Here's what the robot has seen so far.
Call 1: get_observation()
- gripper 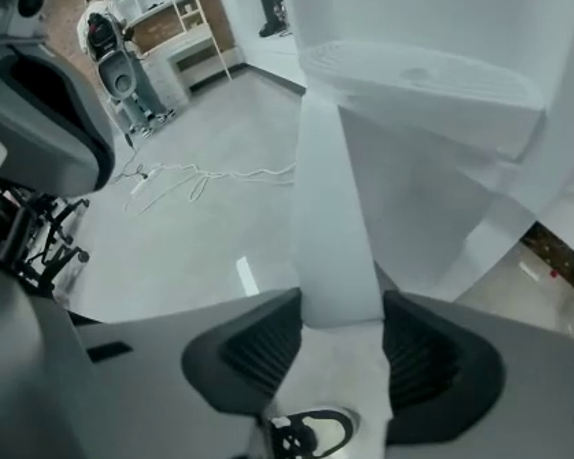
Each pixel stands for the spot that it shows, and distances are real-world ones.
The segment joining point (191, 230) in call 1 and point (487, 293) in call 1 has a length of 0.95 m.
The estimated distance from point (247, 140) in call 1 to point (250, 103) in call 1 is 0.59 m.
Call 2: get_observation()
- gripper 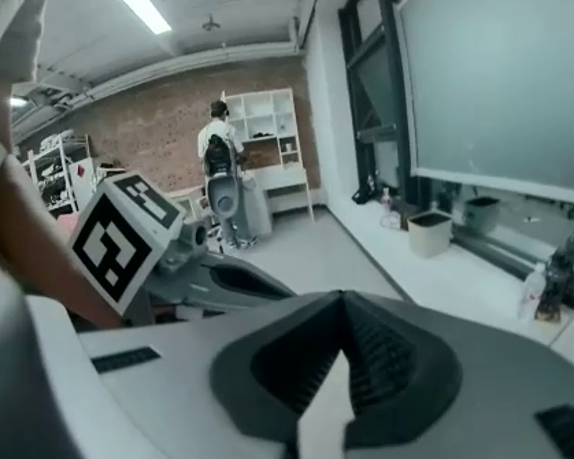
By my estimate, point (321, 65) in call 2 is 1.79 m from the camera.
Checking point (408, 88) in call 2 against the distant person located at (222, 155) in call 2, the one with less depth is point (408, 88) in call 2.
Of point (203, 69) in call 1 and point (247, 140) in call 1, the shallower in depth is point (247, 140) in call 1.
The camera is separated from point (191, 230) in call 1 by 0.82 m.
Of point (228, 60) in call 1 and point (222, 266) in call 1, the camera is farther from point (228, 60) in call 1.
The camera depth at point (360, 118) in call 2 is 1.84 m.
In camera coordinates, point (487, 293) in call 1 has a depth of 0.32 m.
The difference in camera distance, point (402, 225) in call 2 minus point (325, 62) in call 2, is -0.41 m.
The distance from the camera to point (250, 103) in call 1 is 1.40 m.
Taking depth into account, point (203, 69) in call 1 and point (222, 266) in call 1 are 2.95 m apart.
